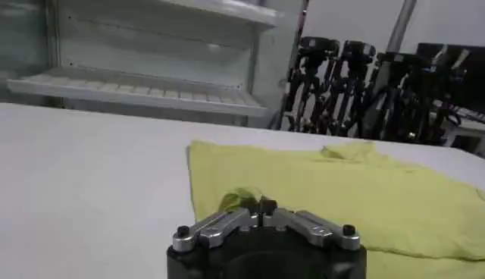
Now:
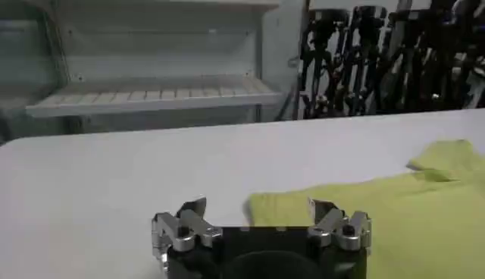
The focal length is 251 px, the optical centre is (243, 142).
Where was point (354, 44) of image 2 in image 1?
[342, 75]
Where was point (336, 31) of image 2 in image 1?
[326, 60]
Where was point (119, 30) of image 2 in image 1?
[119, 25]
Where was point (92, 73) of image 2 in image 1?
[85, 61]
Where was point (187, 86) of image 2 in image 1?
[177, 88]
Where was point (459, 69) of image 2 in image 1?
[435, 114]
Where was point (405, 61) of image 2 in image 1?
[387, 99]
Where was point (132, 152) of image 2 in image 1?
[104, 131]
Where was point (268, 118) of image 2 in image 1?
hidden
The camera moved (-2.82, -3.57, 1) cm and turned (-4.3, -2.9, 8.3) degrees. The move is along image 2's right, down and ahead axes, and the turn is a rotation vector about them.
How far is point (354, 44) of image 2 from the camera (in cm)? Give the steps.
Match in image 1: (342, 75)
Lens distortion: small
Corrected for the turn = (342, 75) rotated by (4.3, 2.9, -8.3) degrees = (347, 37)
Shift in x = 347 − 354 = -7 px, too small to triangulate
Estimated depth ≈ 128.1 cm
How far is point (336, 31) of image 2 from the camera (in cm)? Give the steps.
Match in image 1: (326, 60)
Lens distortion: small
Corrected for the turn = (326, 60) rotated by (4.3, 2.9, -8.3) degrees = (328, 24)
Shift in x = 328 − 336 = -8 px, too small to triangulate
Estimated depth ≈ 106.6 cm
